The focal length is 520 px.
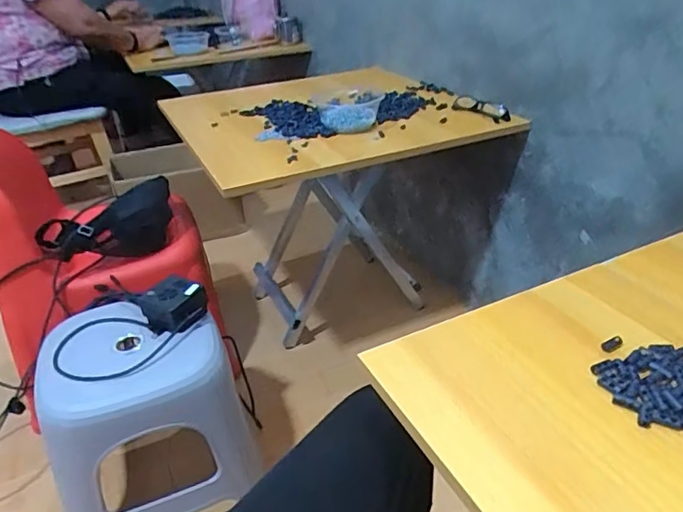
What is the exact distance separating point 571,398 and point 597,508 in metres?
0.089

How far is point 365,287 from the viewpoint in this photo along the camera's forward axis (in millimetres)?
1626

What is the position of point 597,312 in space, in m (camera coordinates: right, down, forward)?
(0.237, 0.052, 0.482)

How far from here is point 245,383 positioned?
1113 millimetres

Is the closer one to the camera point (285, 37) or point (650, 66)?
point (650, 66)

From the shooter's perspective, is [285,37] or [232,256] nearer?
[232,256]

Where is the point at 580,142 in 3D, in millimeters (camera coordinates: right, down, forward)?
(421, -200, 919)

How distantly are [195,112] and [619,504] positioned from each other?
42.98 inches

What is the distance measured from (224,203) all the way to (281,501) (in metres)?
1.323

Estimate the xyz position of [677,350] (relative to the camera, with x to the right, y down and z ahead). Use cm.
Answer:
(28.1, 7.9, 43.5)

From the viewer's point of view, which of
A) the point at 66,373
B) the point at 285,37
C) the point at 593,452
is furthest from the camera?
the point at 285,37

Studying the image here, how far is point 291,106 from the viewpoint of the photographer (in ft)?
3.635

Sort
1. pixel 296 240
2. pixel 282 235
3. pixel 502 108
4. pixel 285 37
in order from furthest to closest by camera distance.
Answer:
pixel 285 37 > pixel 296 240 > pixel 282 235 > pixel 502 108

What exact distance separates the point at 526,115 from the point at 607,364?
27.51 inches

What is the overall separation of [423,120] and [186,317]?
59.6 centimetres

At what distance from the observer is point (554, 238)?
40.20 inches

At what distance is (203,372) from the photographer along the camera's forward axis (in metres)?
0.731

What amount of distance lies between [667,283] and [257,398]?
31.97 inches

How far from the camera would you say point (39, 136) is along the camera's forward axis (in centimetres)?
179.9

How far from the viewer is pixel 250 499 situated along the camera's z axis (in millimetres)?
420

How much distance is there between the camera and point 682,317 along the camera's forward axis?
0.477 metres

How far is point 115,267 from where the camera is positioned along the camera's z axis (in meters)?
0.970
